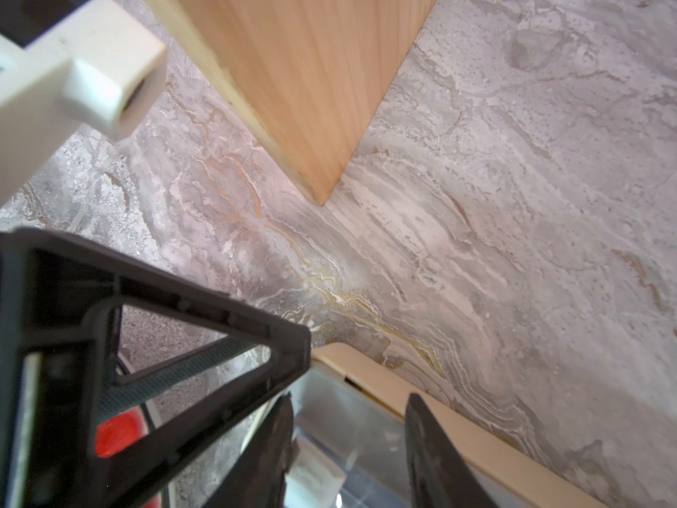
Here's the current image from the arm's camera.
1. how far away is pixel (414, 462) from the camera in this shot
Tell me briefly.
74 millimeters, roughly.
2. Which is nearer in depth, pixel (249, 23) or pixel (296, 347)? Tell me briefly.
That would be pixel (249, 23).
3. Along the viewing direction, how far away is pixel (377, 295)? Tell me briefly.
That's 168 millimeters.
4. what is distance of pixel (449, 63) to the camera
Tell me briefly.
185 millimeters from the camera.
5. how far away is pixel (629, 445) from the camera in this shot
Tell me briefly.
Depth: 134 millimeters.
